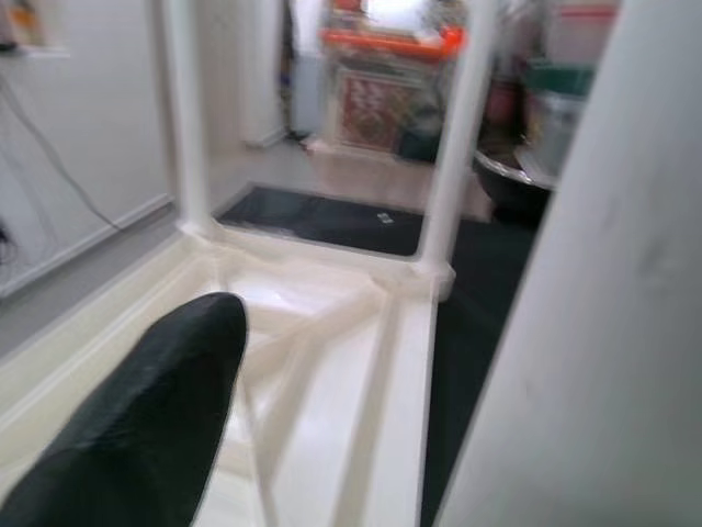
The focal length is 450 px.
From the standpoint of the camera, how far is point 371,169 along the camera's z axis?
1.194 m

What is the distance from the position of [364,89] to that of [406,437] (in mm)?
983

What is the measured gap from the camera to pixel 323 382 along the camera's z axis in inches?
15.59

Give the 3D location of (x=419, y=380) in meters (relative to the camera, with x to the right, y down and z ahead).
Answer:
(0.056, 0.107, 0.396)

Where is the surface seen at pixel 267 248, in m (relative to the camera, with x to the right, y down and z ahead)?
(-0.119, -0.015, 0.588)

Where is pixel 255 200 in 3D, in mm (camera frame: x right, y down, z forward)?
(-189, -110, 821)

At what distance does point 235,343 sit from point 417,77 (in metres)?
1.123

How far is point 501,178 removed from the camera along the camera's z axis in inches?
34.71

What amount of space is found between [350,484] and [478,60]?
0.378 metres

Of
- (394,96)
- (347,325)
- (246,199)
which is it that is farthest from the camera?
(394,96)

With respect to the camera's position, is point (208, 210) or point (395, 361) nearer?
point (395, 361)

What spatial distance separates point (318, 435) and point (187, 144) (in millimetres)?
380

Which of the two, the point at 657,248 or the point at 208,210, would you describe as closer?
the point at 657,248

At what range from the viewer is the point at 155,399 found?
66mm

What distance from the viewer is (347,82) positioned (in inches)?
44.91

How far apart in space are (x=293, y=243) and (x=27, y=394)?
33.4 cm

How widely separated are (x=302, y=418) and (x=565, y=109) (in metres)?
0.706

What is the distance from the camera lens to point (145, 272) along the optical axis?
515 mm

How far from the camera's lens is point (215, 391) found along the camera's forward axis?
0.083m

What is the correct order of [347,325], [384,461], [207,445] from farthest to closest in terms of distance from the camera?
[347,325]
[384,461]
[207,445]

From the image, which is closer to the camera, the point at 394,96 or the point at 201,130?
the point at 201,130

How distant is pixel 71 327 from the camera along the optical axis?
1.355ft

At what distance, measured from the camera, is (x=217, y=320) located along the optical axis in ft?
0.283
